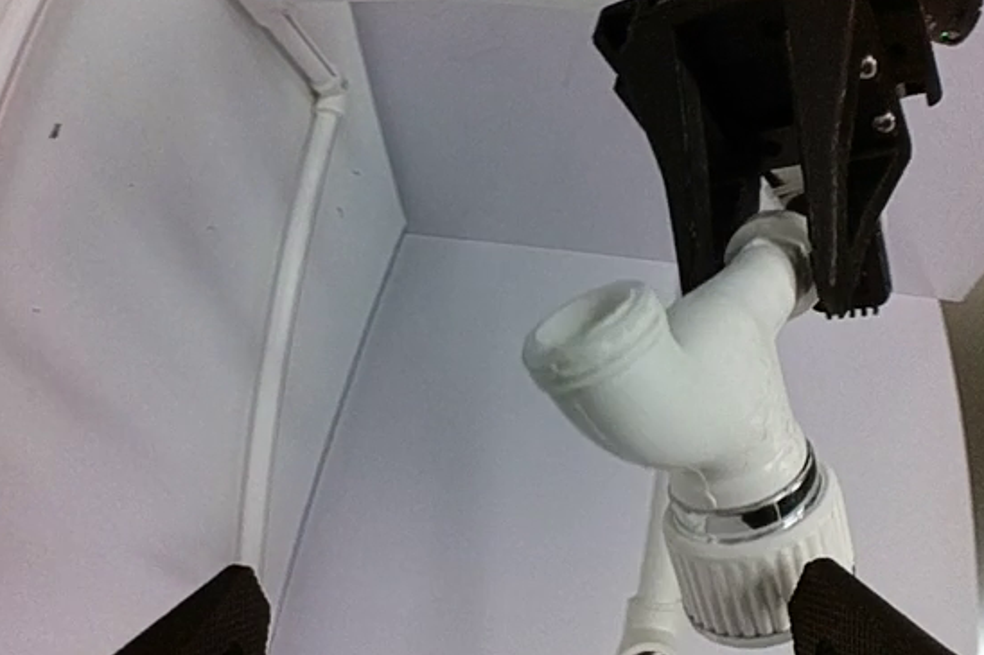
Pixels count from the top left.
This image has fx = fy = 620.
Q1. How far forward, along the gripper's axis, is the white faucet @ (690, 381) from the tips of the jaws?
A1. 1.1 cm

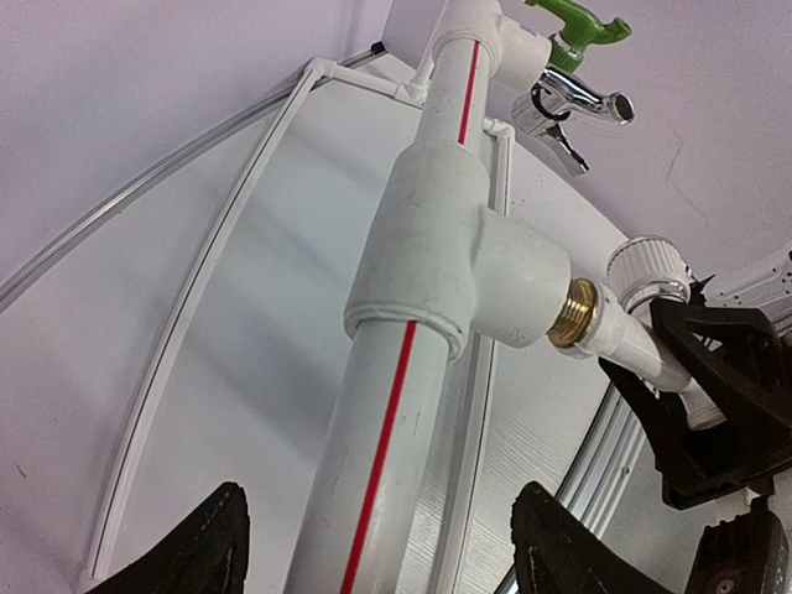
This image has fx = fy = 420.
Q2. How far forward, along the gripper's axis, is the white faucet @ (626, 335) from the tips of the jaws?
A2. 4.8 cm

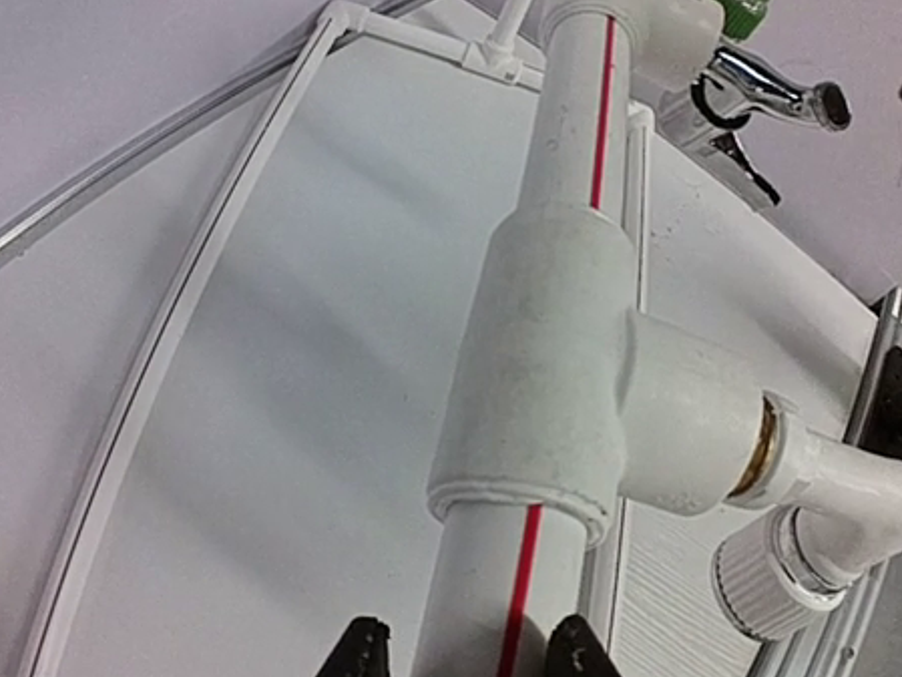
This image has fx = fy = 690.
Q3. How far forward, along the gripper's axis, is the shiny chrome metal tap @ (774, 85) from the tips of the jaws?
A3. 17.9 cm

